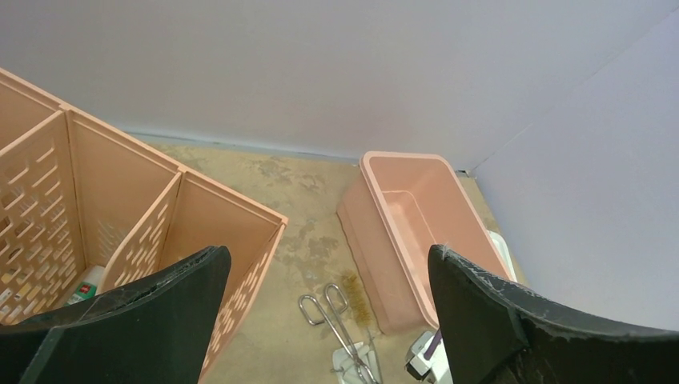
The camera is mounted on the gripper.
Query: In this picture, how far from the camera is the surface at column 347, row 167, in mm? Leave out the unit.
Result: 736
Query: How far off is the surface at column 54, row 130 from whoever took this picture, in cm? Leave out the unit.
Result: 22.4
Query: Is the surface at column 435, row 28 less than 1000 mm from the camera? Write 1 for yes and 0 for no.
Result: 1
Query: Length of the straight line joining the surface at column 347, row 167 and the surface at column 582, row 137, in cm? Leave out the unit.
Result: 53.0
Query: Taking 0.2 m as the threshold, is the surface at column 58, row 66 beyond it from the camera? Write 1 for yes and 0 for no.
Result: 1
